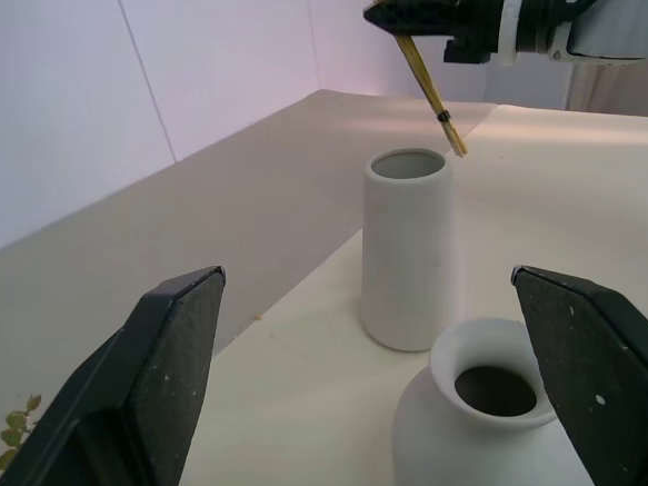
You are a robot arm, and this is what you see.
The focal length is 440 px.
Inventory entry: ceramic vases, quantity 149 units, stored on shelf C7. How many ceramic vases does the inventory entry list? 149 units
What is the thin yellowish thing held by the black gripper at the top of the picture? A bundle of thin stalks or sticks
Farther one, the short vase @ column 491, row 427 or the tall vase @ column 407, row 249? the tall vase
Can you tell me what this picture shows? A robot gripper holds a yellowish bundle of sticks near a tall white vase, with a rounder white vase in front of it and another gripper's black fingers at the edges of the view.
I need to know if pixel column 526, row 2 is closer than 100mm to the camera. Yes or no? no
